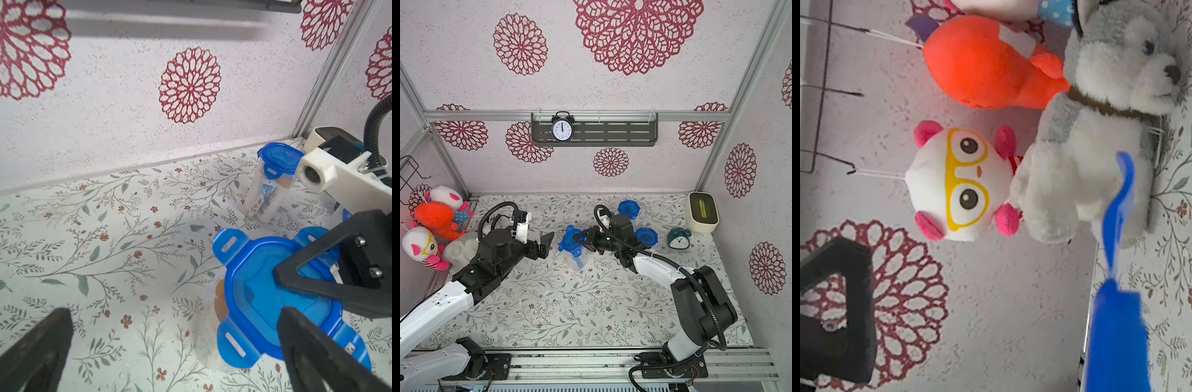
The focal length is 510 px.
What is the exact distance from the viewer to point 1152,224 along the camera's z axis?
48.7 cm

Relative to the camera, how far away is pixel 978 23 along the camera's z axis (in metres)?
0.575

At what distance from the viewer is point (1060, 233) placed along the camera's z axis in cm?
47.3

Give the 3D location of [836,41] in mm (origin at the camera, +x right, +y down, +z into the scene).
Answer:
(-171, -165, 635)

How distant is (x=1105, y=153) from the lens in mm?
469

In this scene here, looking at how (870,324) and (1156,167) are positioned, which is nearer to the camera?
(870,324)

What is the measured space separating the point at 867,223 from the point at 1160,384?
1.352ft

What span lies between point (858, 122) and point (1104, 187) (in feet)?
1.053

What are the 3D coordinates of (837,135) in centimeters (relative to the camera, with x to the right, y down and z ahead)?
(-17.4, -6.6, 65.3)

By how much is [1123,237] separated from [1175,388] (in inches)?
5.65

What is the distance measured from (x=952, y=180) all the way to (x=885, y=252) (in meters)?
0.168

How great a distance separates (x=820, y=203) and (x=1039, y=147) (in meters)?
0.316

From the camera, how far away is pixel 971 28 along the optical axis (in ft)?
1.879

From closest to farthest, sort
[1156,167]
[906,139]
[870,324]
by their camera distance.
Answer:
[870,324] < [1156,167] < [906,139]

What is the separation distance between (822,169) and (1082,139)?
345 millimetres

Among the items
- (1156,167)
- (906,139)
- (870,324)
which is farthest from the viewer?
(906,139)

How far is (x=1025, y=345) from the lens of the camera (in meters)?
0.751

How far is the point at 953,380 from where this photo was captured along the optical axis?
0.741m

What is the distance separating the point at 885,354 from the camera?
72.2cm

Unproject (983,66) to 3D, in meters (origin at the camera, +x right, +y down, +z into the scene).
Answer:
(-0.007, -0.133, 0.573)

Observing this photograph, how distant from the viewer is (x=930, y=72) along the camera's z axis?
2.012 feet
